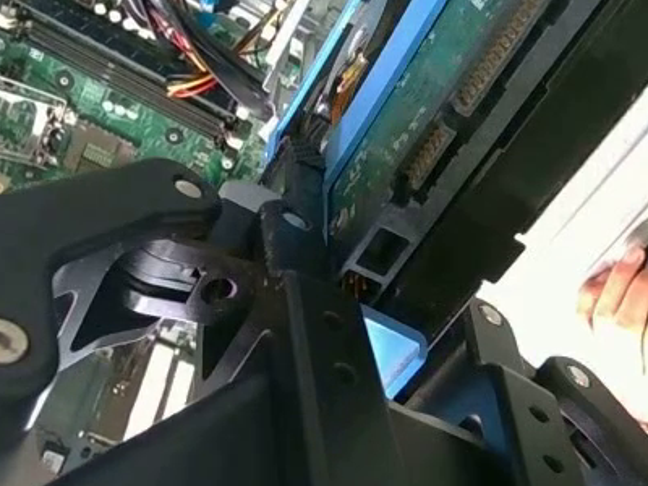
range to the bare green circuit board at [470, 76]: 10.7 centimeters
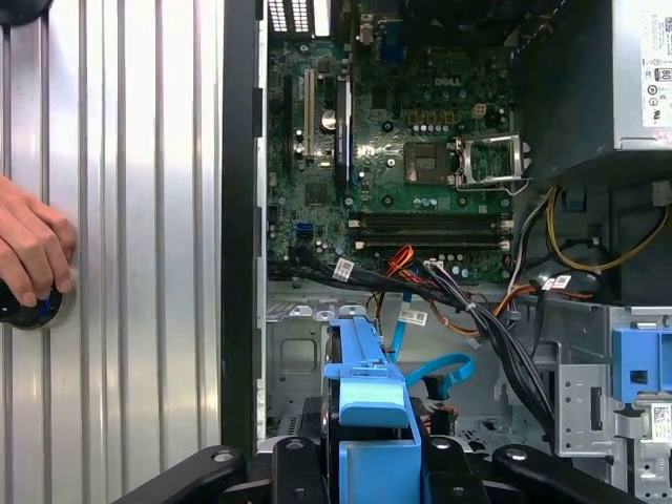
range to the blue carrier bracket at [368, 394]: 11.5 centimeters
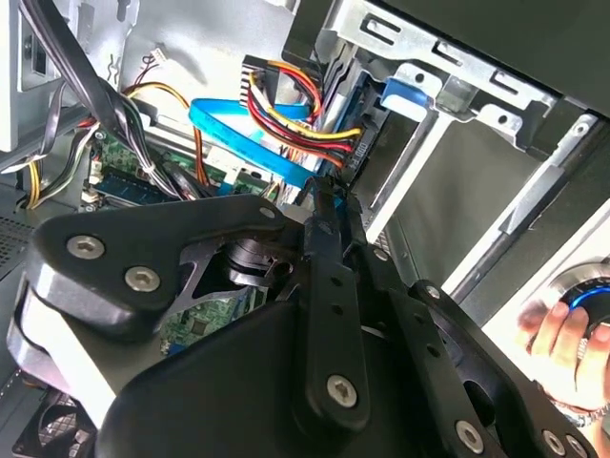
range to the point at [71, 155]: 30.4 centimeters
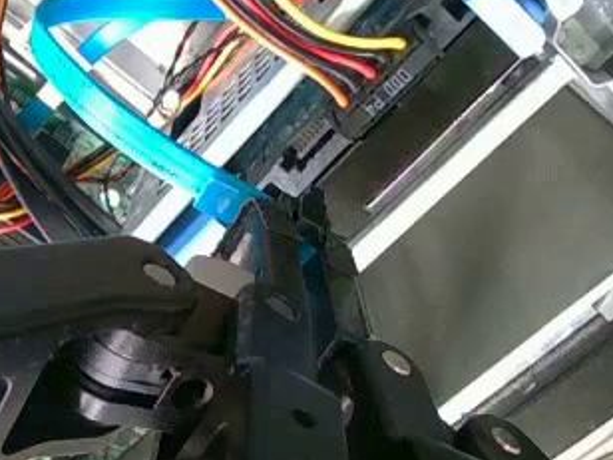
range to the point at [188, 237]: 17.8 centimeters
